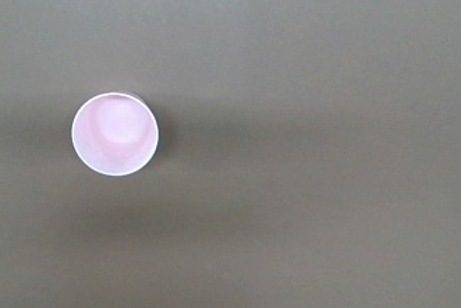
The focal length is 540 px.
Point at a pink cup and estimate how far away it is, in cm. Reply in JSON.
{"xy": [114, 134], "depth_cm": 55.5}
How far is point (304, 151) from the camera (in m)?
0.581
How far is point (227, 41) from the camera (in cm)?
54.4
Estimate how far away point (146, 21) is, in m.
0.534
